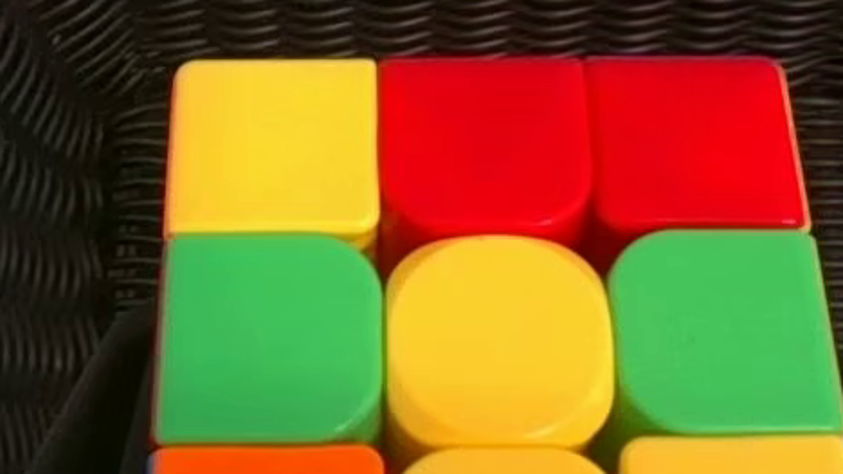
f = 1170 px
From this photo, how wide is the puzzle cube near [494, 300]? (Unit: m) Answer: 0.019 m
